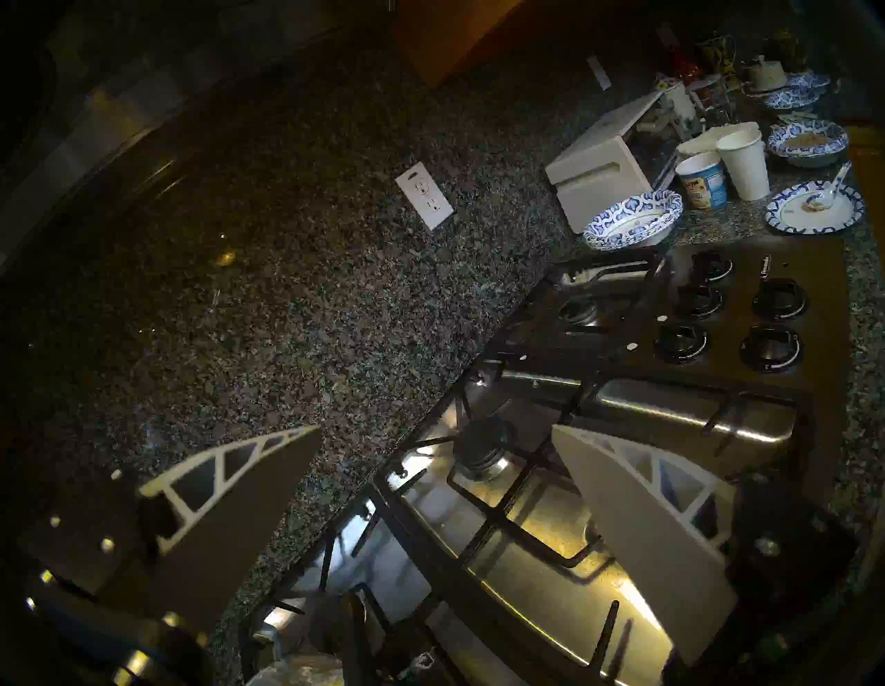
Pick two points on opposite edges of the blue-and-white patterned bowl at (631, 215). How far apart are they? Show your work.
True span ≈ 17.9 cm
Edge pixels: (584, 239), (681, 201)
Apparent span = sqrt((681 - 584)^2 + (239 - 201)^2) = 104 px
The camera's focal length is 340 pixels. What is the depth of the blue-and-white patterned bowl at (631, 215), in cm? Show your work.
Depth = focal length * true span / apparent span = 340 * 17.9 / 104 = 58.5 cm
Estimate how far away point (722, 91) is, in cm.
60.4
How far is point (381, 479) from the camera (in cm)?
50.9
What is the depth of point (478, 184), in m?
0.679
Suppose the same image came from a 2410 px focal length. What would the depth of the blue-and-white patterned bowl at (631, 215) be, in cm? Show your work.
Depth = focal length * true span / apparent span = 2410 * 17.9 / 104 = 414.8 cm
